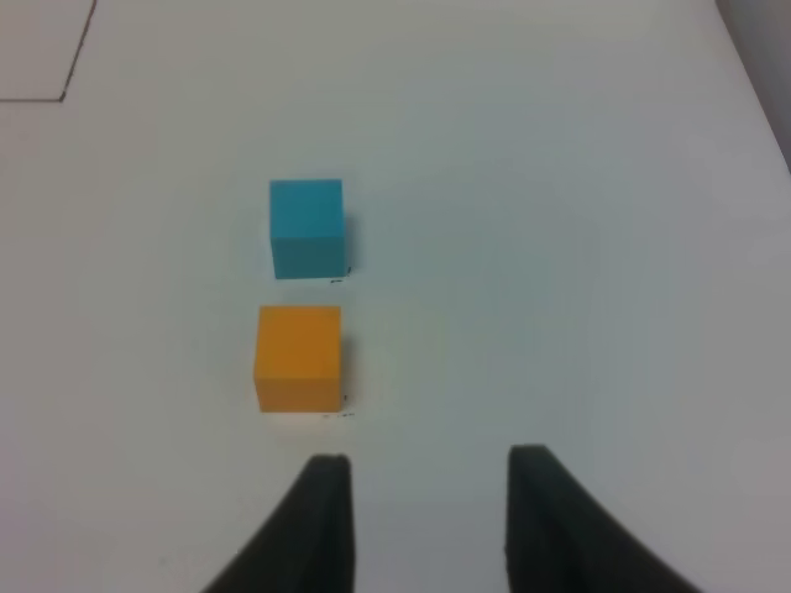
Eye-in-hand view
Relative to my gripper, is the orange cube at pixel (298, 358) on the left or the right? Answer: Left
